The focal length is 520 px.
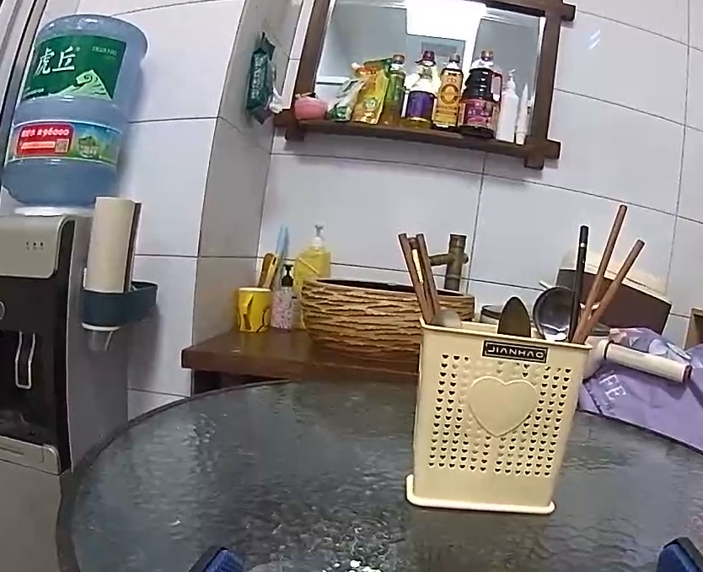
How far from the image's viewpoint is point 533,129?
4.350ft

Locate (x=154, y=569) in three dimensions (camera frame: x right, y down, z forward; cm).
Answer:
(-13.9, 17.5, 28.7)

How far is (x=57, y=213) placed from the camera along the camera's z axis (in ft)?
2.901

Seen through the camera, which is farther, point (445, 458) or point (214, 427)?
point (214, 427)

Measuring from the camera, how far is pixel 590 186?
1.342 meters

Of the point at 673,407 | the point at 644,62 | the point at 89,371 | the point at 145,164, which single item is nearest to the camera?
the point at 673,407

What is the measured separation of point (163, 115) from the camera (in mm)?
1065

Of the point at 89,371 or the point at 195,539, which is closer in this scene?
the point at 195,539

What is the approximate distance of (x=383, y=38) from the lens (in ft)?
4.615

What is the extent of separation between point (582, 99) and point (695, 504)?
1.241 meters

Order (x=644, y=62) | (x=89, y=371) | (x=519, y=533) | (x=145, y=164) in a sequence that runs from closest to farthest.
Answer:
(x=519, y=533)
(x=89, y=371)
(x=145, y=164)
(x=644, y=62)

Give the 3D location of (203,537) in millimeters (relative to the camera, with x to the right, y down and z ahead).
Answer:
(-115, 174, 334)

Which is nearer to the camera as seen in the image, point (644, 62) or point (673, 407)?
point (673, 407)

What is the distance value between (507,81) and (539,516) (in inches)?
47.25

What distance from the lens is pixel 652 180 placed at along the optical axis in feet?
4.313

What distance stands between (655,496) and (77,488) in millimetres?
569

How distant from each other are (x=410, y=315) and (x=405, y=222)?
48.1 centimetres

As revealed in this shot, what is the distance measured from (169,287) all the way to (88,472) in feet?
2.281

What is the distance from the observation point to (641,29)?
1295mm

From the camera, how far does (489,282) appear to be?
1386mm

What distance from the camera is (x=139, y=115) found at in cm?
107.1

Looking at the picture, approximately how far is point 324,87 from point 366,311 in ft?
2.549

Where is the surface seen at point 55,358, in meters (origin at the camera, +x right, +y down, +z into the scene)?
(-0.542, 0.098, 0.822)
